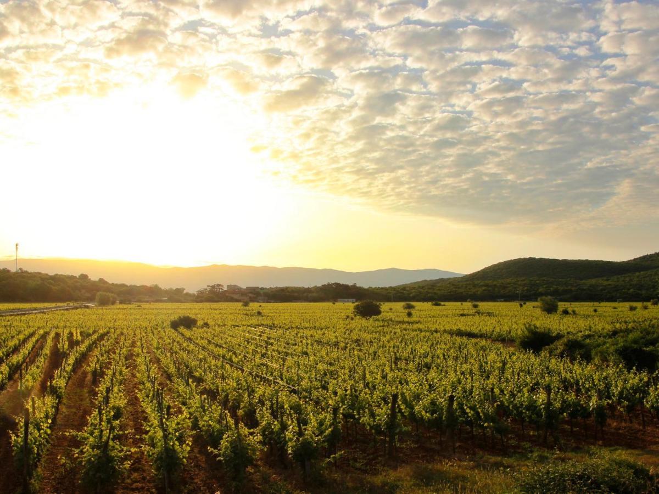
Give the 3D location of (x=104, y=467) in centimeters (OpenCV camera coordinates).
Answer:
(-514, 505, 1059)

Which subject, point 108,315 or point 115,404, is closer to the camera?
point 115,404

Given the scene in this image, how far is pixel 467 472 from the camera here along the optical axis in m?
11.3

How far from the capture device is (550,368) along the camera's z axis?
2178 cm

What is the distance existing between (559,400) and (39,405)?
1697 centimetres

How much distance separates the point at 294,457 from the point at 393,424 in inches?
122

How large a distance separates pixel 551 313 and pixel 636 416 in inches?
1733

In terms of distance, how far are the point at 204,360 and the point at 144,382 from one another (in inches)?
222

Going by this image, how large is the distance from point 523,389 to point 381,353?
13.3 metres

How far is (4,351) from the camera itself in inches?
1085

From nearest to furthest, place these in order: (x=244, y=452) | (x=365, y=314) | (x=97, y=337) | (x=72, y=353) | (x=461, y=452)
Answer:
(x=244, y=452)
(x=461, y=452)
(x=72, y=353)
(x=97, y=337)
(x=365, y=314)

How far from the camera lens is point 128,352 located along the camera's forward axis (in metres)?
31.8

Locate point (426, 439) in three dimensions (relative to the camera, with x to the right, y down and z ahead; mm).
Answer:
(3099, 6153, 14805)

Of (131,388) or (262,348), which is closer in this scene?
(131,388)

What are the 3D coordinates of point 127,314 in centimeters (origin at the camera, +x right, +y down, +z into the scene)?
(-3061, 1020, 7025)

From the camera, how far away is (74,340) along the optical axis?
127ft

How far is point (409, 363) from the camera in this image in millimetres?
23875

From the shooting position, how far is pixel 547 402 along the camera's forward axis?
1438 cm

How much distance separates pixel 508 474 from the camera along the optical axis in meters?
11.1

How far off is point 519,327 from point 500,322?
5.08 metres

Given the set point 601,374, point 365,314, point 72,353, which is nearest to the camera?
point 601,374

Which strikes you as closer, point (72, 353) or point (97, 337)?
point (72, 353)

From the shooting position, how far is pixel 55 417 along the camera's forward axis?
53.6 feet
